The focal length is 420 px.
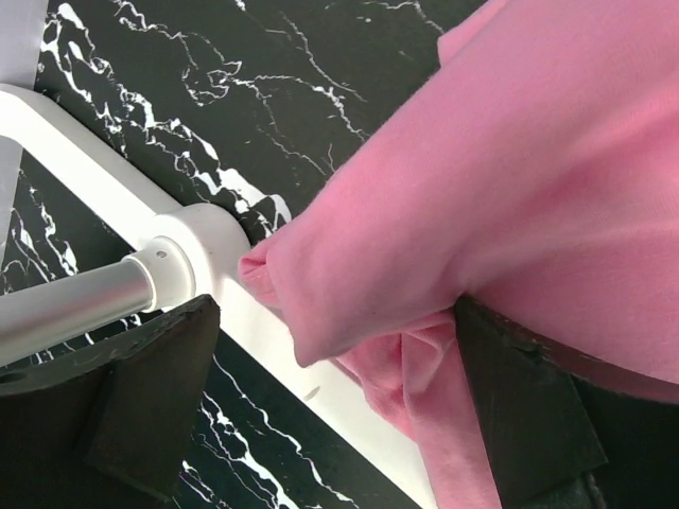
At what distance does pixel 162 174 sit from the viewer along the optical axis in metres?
0.228

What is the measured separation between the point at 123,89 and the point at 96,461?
21.4 centimetres

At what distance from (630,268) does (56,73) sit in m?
0.320

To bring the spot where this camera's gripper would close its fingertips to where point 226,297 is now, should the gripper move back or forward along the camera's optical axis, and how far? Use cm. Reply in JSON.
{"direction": "forward", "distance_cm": 4.2}

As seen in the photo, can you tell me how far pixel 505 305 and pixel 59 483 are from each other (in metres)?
0.123

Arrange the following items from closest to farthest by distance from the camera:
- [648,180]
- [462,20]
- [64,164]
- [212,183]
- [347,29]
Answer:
[648,180]
[462,20]
[347,29]
[212,183]
[64,164]

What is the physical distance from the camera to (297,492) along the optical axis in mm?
229

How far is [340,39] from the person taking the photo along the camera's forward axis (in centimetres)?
16.0

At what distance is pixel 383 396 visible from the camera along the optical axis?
0.153m

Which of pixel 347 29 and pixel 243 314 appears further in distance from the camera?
pixel 243 314

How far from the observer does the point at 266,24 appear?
175mm

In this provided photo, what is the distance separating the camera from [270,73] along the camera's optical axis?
179 millimetres

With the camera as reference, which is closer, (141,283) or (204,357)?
(204,357)

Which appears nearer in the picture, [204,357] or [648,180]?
[648,180]

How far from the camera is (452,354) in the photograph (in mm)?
143

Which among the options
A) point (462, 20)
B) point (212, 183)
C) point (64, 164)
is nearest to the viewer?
point (462, 20)

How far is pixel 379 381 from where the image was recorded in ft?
0.498

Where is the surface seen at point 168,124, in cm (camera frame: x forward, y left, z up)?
(21.7, 9.1, 7.1)

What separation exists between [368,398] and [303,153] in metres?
0.105

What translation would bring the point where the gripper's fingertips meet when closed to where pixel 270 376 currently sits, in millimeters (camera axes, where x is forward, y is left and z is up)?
(70, 36, -44)

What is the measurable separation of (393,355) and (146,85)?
0.625ft

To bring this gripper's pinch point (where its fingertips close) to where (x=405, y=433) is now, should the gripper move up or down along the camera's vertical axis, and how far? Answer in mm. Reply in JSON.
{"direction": "down", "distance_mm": 45}

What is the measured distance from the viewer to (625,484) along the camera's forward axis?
67 mm

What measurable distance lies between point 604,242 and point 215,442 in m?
0.241

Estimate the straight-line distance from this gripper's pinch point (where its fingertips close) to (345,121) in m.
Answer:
0.077

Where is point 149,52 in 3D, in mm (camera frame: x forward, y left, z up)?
(213, 100, 107)

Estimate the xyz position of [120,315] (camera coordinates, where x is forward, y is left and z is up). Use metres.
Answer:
(0.171, 0.092, -0.024)
